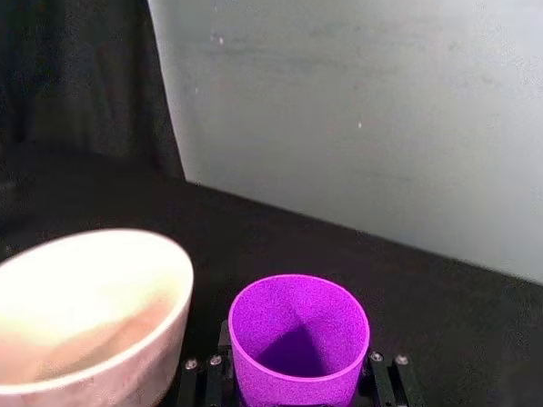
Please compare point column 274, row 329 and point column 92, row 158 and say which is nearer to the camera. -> Point column 274, row 329.
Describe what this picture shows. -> A purple cup sits between dark gripper parts beside a pale pinkish-white bowl or cup, with a black surface and a plain grey panel behind them.
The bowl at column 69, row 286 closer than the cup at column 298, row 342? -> No.
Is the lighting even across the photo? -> No, the inside of the pale container is very bright while the dark cloth is in deep shadow.
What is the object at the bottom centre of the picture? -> a purple cup
